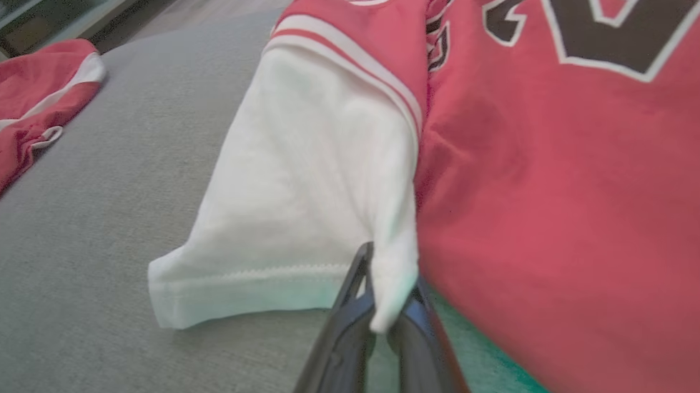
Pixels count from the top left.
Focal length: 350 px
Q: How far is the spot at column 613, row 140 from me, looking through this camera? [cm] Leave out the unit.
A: 10.1
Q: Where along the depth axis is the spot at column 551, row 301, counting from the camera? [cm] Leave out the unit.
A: 8.6
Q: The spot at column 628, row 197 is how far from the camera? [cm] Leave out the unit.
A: 9.2
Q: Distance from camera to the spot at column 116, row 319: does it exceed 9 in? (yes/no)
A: no
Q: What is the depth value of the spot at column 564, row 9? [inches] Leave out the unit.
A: 5.1
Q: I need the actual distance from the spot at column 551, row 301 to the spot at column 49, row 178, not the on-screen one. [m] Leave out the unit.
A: 0.323
